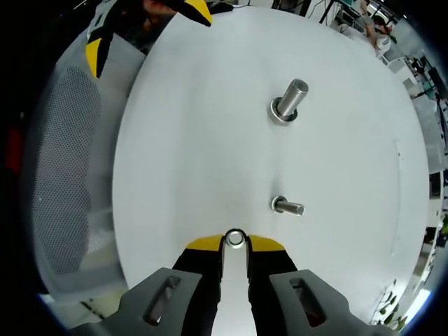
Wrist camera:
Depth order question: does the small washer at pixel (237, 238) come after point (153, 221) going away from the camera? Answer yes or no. No.
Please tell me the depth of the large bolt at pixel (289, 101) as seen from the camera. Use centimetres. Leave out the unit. 13.4
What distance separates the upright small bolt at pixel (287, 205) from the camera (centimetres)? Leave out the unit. 12.5
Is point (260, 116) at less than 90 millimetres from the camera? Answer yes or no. No.
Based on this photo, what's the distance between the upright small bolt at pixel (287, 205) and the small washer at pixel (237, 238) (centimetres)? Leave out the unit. 5.5
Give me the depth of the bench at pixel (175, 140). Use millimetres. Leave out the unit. 172
